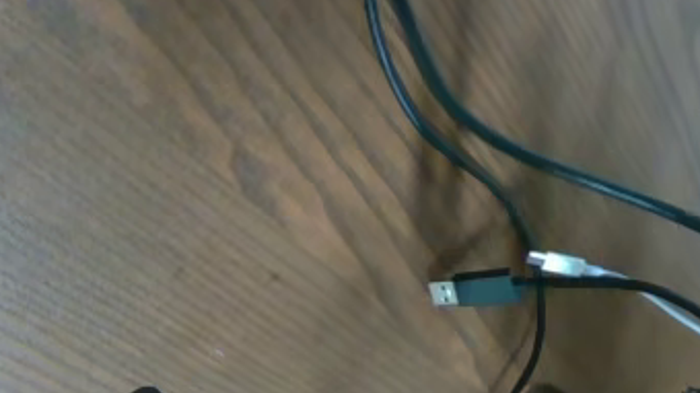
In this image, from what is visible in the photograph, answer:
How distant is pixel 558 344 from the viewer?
1.264 ft

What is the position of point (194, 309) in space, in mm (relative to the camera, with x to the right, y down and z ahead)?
(-57, 42, 257)

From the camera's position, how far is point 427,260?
0.313m

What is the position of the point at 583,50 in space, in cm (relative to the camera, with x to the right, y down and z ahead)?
(12.1, -7.5, 33.3)

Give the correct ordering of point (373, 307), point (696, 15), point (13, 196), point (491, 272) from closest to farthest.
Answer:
1. point (13, 196)
2. point (373, 307)
3. point (491, 272)
4. point (696, 15)

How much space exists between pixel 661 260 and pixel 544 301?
0.114m

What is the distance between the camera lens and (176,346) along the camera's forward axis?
0.257 m

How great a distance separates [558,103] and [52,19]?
232 mm

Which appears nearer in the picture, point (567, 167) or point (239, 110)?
point (239, 110)

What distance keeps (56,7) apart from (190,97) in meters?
0.048

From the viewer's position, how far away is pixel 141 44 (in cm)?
22.3

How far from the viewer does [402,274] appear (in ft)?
1.005

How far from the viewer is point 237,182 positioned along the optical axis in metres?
0.253

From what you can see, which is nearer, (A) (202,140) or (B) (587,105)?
(A) (202,140)

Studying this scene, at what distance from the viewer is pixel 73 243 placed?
228mm

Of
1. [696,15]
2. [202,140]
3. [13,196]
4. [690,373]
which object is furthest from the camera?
[690,373]

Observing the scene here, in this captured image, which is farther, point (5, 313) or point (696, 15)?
point (696, 15)

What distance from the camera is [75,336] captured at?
0.776ft

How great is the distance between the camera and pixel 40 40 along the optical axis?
20.8 cm

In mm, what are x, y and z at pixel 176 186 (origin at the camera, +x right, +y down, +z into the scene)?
(-59, -4, 241)

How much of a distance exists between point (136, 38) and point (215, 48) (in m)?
0.026

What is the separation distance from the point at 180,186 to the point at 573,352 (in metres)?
0.267

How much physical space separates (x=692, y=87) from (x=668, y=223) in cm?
8.9
